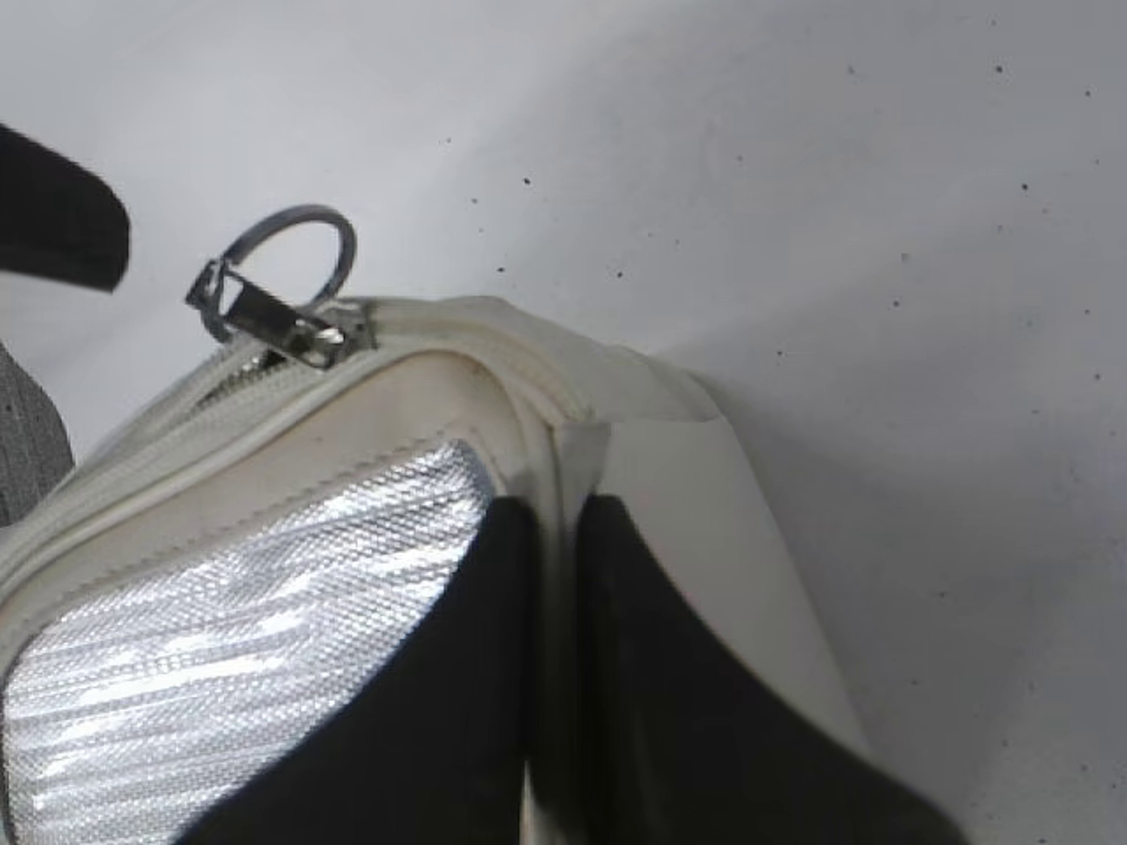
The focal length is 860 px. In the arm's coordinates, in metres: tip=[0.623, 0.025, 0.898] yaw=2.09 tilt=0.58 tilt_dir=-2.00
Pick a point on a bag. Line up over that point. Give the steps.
Bag: pixel (553, 650)
Where the gripper would land: (716, 493)
Gap right in the picture ≈ 0.006 m (measured parallel to the ground, though from here the point appears left of the landing spot)
Gap up in the picture ≈ -0.006 m
Picture right, in the arm's axes = (cos(yaw), sin(yaw)) = (cos(2.09), sin(2.09)) = (-0.496, 0.868)
Picture up, in the arm's axes = (-sin(yaw), cos(yaw)) = (-0.868, -0.496)
Move = gap right × picture right + gap up × picture up = 0.006 × (-0.496, 0.868) + (-0.006) × (-0.868, -0.496) = (0.002, 0.008) m
Goal = tip + move = (0.623, 0.025) + (0.002, 0.008) = (0.625, 0.033) m
Distance to move = √(0.002² + 0.008²) = 0.008 m
Lined up before moving (within 0.02 m)? 0.008 < 0.02, so yes
